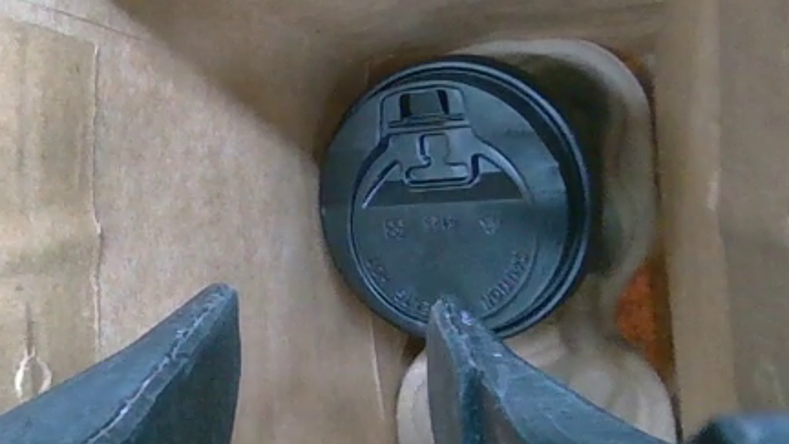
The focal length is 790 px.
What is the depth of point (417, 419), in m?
0.26
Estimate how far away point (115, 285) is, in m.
0.16
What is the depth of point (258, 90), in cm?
20.7
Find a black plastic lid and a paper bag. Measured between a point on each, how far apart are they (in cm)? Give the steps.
Black plastic lid: at (453, 196), depth ~ 22.1 cm
Paper bag: at (130, 24), depth ~ 16.3 cm
Offset in the image plane ~ 8.2 cm
Depth offset = 22.1 - 16.3 = 5.8 cm
Distance = sqrt(offset in the image plane**2 + depth offset**2) = sqrt(8.2**2 + 5.8**2) = 10.0 cm
